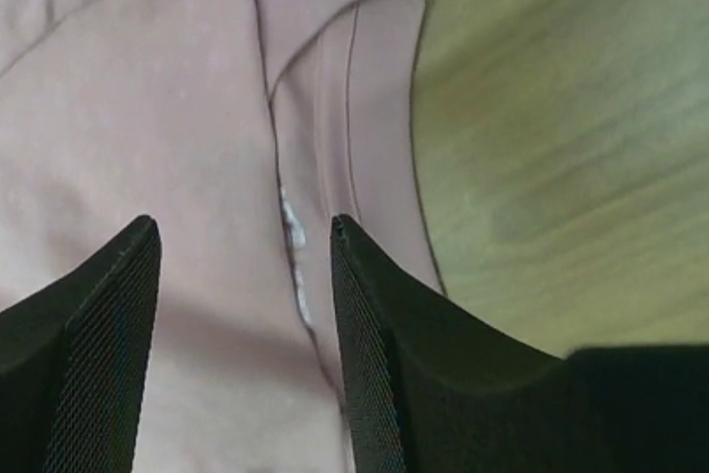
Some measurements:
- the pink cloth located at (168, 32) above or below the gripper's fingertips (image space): above
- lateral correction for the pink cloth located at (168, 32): left
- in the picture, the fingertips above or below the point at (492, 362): above
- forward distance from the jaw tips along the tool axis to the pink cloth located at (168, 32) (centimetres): 9
